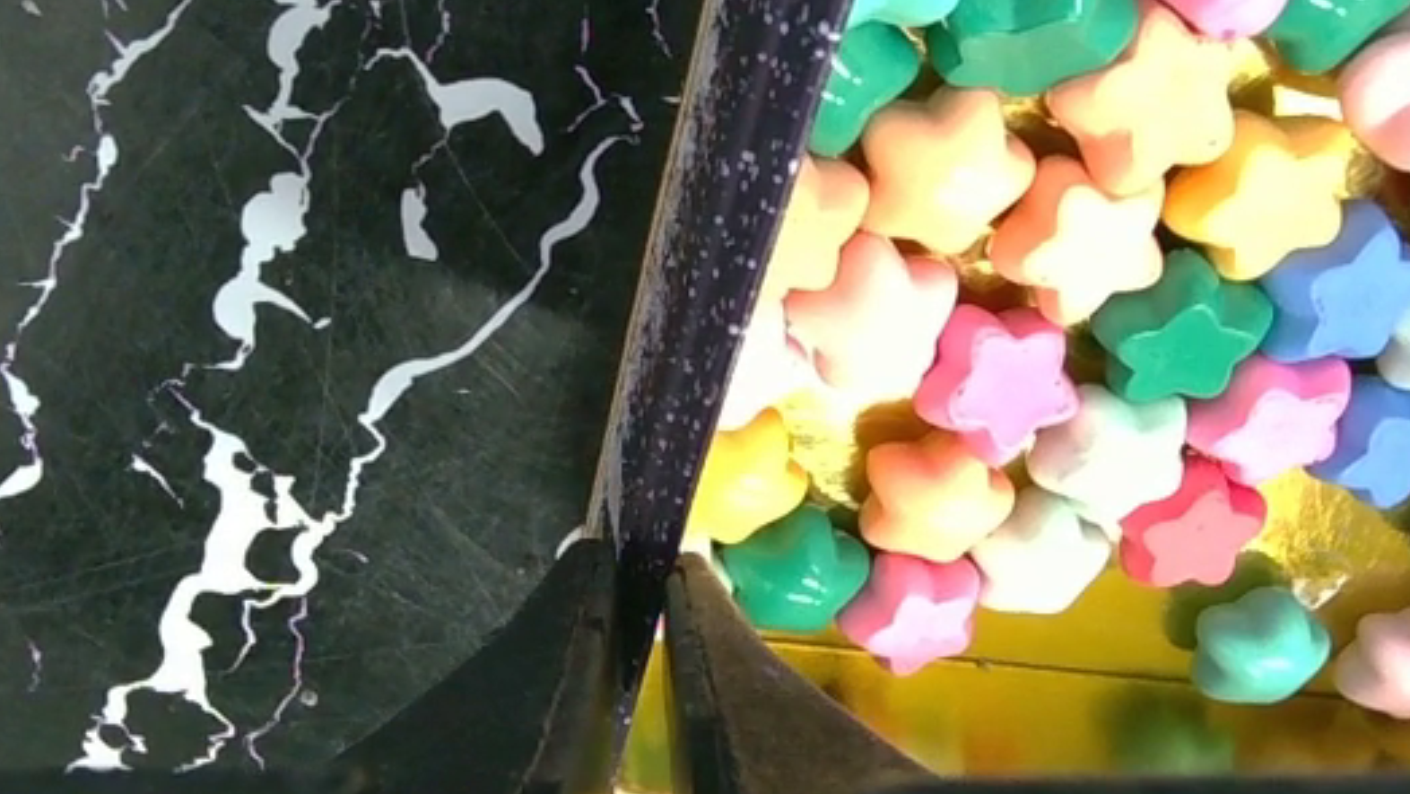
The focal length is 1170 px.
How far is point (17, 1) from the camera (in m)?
0.144
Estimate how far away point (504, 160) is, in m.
0.160
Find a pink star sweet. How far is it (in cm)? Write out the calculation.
Pixel: (996, 391)
Opposite edges: (961, 435), (1044, 319)
Apparent size = √((1044 - 961)² + (435 - 319)²) = 143 px
Real size ≈ 2.0 cm
Distance = focal length × real size / apparent size = 1170 × 2.0 / 143 = 16.4 cm
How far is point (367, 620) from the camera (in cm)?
20.8
